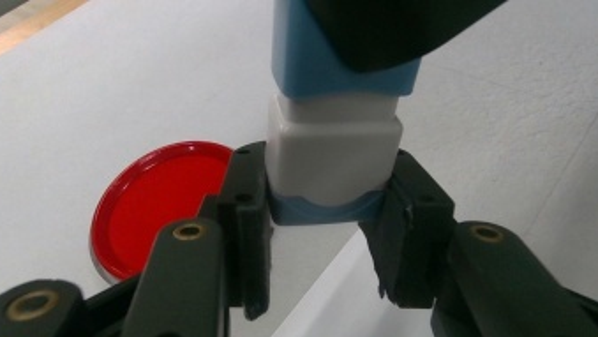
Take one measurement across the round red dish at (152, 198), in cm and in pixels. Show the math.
Real size ≈ 7.2 cm
Opposite edges: (93, 259), (209, 143)
Apparent size = √((209 - 93)² + (259 - 143)²) = 164 px
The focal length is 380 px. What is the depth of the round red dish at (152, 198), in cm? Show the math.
Depth = focal length · real size / apparent size = 380 · 7.2 / 164 = 16.7 cm
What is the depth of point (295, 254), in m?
0.160
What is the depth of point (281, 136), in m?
0.068
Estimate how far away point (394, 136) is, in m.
0.070
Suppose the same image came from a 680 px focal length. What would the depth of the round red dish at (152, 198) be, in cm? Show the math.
Depth = focal length · real size / apparent size = 680 · 7.2 / 164 = 29.9 cm
